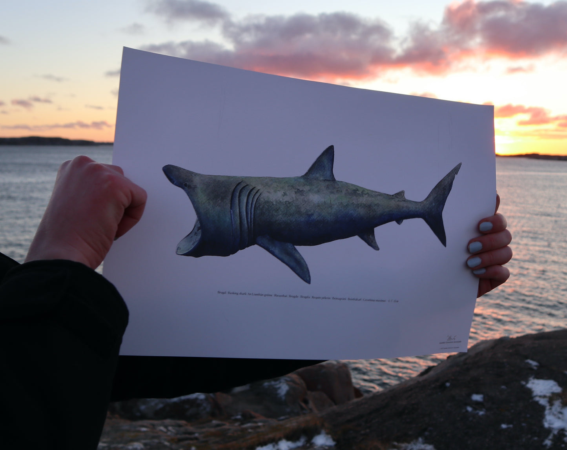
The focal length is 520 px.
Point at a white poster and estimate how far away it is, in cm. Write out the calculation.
Position in the image: (296, 215)
Edges: (115, 161), (475, 235)
Apparent span = √((475 - 115)² + (235 - 161)²) = 368 px
True span ≈ 41.0 cm
Depth = focal length × true span / apparent span = 520 × 41.0 / 368 = 57.9 cm
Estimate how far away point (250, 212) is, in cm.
56.8
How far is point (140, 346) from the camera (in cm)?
54.9
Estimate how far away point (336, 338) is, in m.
0.604
